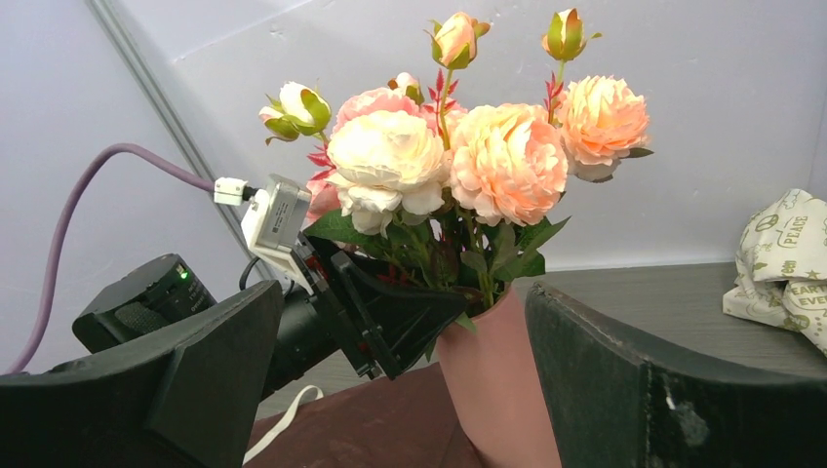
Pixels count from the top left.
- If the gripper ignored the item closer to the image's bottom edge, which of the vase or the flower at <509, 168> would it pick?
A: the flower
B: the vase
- A
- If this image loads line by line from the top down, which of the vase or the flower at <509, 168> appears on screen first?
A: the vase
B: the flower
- B
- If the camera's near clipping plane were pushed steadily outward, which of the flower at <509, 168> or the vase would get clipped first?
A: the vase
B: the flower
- B
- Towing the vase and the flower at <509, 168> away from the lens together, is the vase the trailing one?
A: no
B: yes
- A
